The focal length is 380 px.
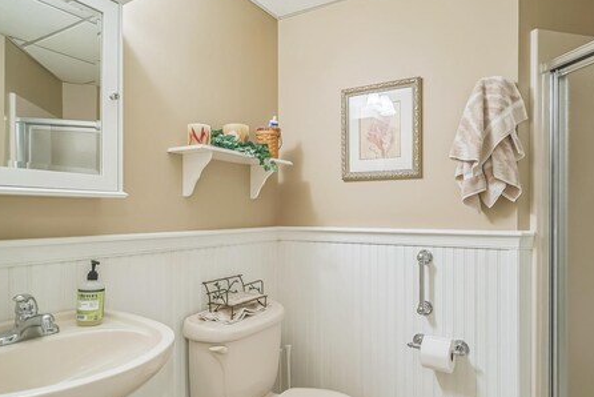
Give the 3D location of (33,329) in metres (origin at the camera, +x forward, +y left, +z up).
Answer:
(1.09, 0.72, -0.36)

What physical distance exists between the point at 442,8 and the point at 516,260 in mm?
1188

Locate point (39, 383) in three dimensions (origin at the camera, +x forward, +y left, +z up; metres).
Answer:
(1.05, 0.68, -0.50)

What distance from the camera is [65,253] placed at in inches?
50.3

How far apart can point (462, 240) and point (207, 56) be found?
4.69 ft

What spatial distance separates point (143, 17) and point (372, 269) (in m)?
1.46

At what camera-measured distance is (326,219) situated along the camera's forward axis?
2.05 meters

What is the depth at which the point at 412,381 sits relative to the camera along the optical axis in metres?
1.73

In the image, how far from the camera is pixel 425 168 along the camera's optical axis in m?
1.77

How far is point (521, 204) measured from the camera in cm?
156

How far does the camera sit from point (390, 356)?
1.80 meters

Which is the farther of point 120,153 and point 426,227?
point 426,227

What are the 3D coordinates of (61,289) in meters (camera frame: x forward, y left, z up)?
(1.27, 0.75, -0.30)

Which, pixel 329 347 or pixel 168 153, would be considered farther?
pixel 329 347

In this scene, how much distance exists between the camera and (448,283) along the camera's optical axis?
166 cm

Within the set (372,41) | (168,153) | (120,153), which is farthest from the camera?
(372,41)

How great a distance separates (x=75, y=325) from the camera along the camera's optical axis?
1202 mm

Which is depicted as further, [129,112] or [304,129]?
[304,129]

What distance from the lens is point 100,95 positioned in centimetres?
134

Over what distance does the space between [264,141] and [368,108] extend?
0.55m

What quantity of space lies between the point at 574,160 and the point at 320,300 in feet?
4.43

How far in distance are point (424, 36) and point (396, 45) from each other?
14 centimetres

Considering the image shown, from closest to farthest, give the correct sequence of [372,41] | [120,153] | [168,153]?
[120,153] < [168,153] < [372,41]
